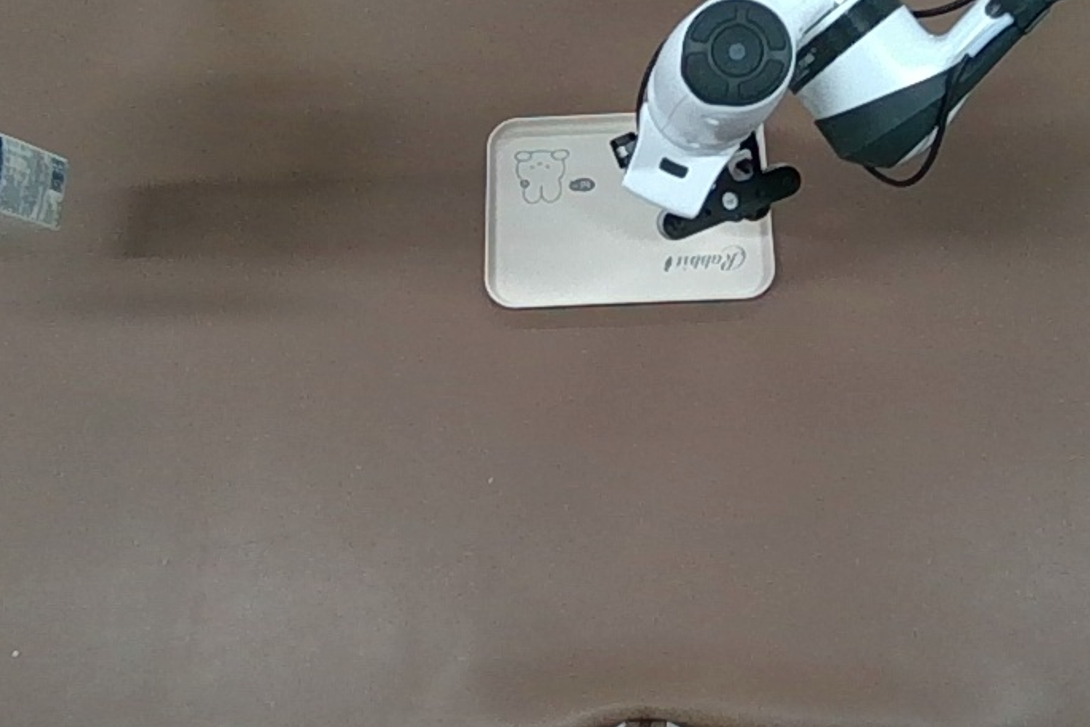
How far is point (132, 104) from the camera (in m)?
1.203
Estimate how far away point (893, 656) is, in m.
0.978
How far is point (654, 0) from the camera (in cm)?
123.0
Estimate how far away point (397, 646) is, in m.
0.994
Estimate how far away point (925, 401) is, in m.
1.062
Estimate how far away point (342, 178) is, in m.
1.168
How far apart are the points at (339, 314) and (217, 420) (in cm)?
16.0
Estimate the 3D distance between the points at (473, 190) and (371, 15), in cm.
26.2
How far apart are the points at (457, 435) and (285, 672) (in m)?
0.267
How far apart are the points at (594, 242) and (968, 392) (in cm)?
41.6
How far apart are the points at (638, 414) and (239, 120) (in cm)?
56.7
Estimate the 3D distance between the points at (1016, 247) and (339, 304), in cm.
72.1
